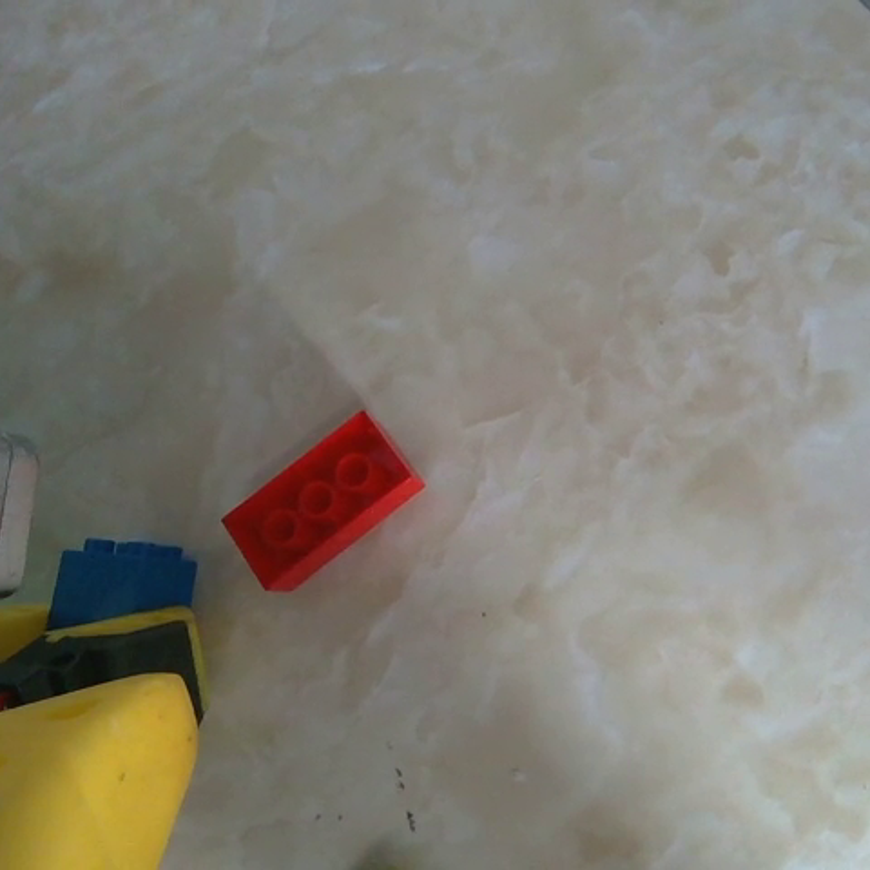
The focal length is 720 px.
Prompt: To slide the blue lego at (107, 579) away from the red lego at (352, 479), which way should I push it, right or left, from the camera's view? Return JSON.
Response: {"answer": "left"}

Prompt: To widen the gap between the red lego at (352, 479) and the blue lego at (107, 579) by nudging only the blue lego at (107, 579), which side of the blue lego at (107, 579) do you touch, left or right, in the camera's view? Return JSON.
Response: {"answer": "right"}

